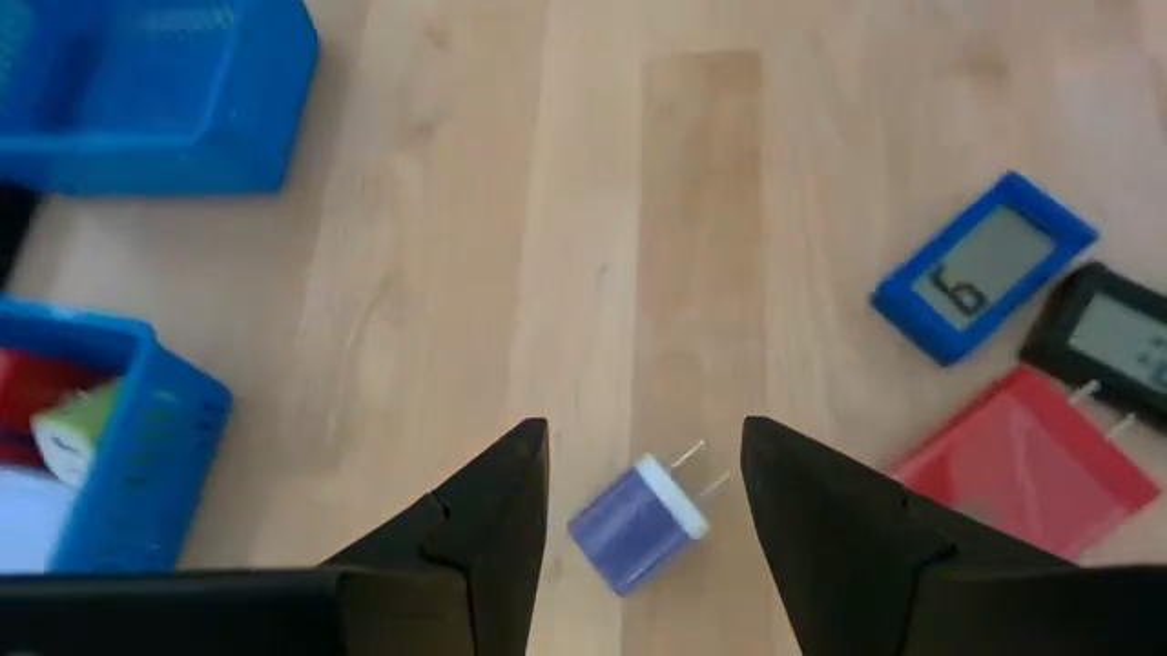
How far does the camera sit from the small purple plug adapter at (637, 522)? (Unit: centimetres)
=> 16.9
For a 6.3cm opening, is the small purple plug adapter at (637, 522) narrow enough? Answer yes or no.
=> yes
